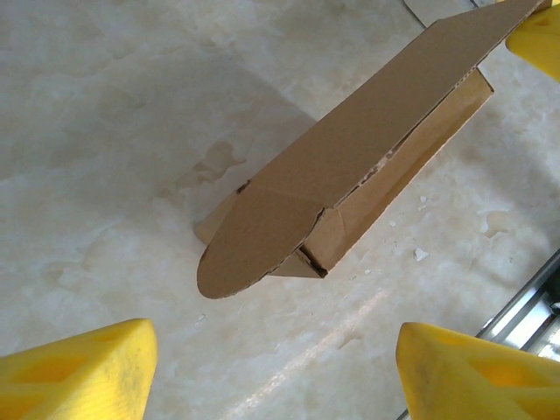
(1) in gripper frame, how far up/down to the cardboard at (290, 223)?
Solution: up 21 mm
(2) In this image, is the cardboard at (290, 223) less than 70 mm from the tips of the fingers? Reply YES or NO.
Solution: YES
